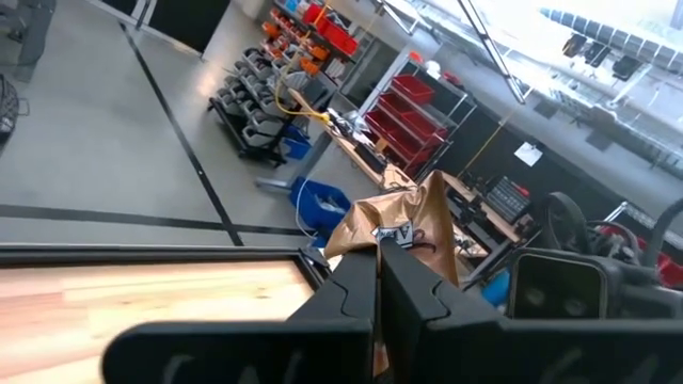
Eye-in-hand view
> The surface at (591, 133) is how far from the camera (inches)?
Depth: 173.8 in.
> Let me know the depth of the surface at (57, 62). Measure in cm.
Estimated at 250.9 cm.
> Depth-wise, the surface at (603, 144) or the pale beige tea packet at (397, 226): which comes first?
I'd say the pale beige tea packet at (397, 226).
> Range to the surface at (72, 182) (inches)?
The surface at (72, 182) sits about 67.2 in away.
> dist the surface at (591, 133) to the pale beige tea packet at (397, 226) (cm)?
Just about 541.3 cm.
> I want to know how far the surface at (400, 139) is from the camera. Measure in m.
I'd estimate 5.225 m.
